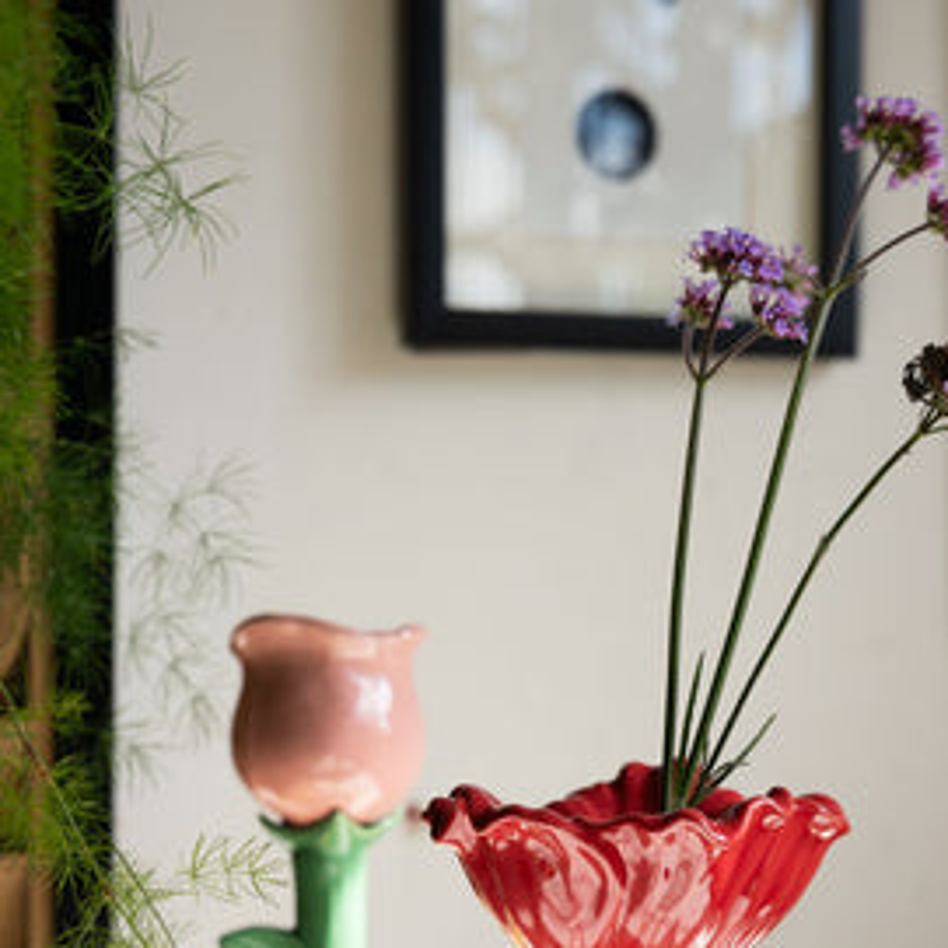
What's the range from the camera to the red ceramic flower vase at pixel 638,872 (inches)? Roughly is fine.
35 inches, roughly.
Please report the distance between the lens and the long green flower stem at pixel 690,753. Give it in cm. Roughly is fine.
96 centimeters or so.
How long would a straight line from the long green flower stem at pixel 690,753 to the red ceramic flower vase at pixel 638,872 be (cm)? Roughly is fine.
Roughly 10 centimeters.
